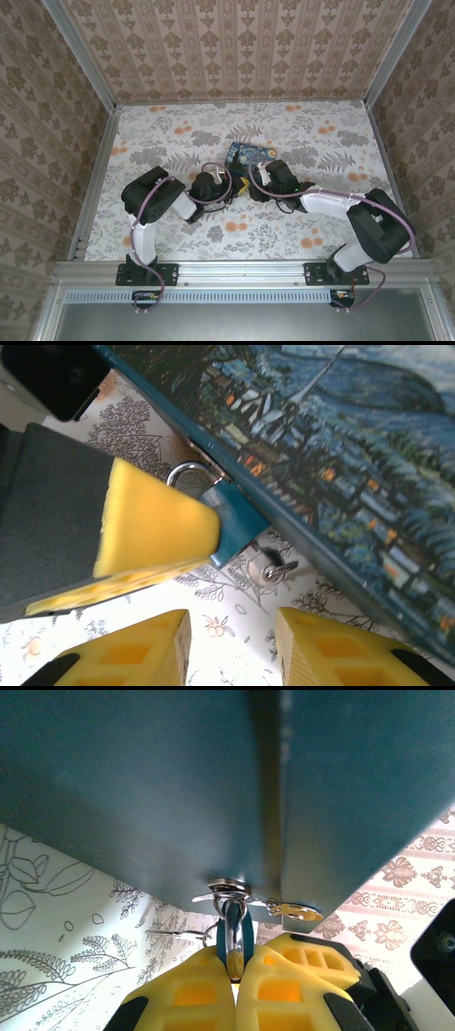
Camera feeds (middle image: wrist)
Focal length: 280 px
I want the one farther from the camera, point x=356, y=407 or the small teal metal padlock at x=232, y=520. It's the small teal metal padlock at x=232, y=520.
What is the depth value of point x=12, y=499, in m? Approximately 0.079 m.
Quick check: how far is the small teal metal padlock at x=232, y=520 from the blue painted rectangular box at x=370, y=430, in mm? They're about 50 mm apart.
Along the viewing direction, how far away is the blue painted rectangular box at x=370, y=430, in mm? That's 67 mm.
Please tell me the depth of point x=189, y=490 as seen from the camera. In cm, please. Approximately 16.8 cm.
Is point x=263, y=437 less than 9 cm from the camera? yep
